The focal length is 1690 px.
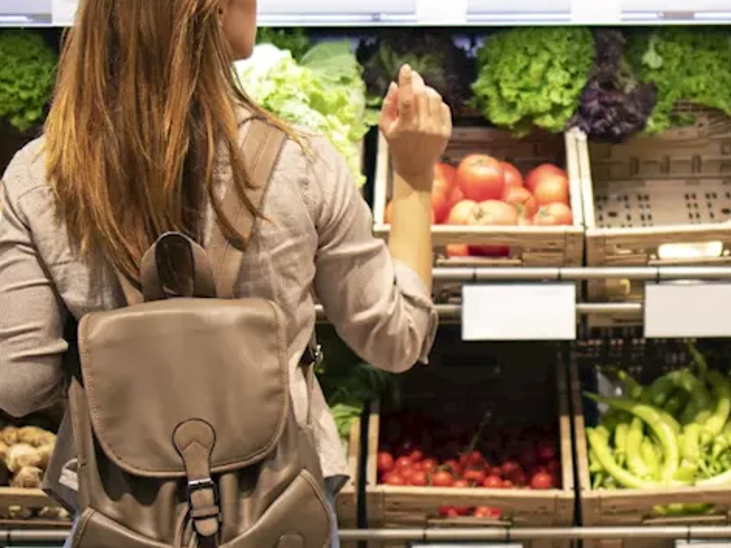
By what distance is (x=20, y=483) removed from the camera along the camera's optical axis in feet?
11.2

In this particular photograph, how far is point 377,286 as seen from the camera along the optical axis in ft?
7.31

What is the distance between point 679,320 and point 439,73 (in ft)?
2.53

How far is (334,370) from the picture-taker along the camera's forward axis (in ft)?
12.2

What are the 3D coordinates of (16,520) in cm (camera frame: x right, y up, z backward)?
(-68, -48, -334)

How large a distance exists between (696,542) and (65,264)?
1604 millimetres

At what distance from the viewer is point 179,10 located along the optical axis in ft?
6.75

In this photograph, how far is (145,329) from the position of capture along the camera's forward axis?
208 cm

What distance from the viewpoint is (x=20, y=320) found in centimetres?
219

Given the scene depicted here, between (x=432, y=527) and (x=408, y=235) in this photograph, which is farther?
(x=432, y=527)

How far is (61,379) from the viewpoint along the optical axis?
223cm

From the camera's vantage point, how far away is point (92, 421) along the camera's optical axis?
2.11 meters

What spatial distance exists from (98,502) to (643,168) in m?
1.96

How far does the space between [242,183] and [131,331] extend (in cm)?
23

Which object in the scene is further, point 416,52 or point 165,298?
point 416,52

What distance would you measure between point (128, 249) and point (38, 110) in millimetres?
1547

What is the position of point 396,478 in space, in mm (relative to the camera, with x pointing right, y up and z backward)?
(63, -418, -3445)

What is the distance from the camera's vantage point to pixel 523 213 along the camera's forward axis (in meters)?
3.51

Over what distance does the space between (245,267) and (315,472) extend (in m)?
0.28

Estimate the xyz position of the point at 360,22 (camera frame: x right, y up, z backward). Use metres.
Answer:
(-0.01, 0.48, -3.30)

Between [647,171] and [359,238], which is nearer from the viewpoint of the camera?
[359,238]
